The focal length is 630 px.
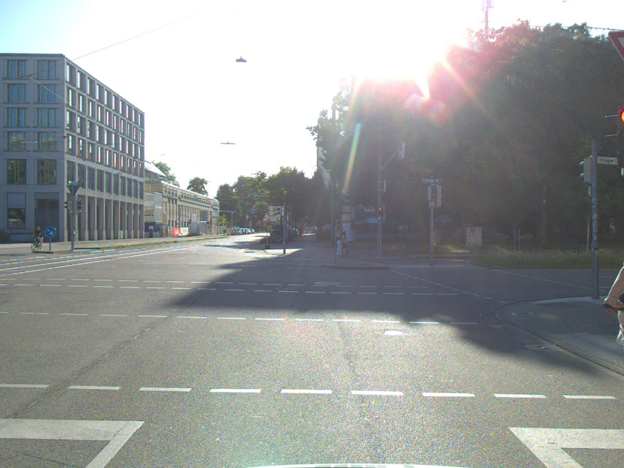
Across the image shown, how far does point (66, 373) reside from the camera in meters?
6.87

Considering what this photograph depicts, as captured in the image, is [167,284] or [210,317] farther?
[167,284]

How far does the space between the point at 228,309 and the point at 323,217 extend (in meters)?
59.7

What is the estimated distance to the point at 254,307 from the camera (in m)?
12.9

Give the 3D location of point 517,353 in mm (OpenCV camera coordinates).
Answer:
(2803, 1549, 8519)

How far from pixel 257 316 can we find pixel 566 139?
36588mm

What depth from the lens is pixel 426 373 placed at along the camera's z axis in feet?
23.2

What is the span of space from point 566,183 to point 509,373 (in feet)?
127

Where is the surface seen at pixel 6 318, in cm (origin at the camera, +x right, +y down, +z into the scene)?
(-517, 136, 1084)

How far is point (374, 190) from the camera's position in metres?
45.1

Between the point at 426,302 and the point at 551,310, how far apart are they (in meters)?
2.95

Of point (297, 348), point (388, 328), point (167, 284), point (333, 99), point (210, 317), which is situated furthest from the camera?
point (333, 99)

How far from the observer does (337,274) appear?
22000 millimetres

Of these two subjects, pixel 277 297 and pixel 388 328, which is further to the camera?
pixel 277 297

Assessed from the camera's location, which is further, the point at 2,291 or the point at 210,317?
the point at 2,291

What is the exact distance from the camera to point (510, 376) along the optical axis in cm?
698

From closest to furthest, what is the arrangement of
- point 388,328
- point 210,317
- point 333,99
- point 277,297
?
point 388,328, point 210,317, point 277,297, point 333,99

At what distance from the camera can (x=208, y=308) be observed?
41.5ft

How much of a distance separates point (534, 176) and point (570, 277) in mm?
23671

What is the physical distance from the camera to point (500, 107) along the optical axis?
42307 mm

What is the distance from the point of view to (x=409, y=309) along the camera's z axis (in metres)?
13.1

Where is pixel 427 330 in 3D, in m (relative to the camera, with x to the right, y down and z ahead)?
(1.90, 1.52, 10.33)

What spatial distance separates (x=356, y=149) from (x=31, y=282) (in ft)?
116
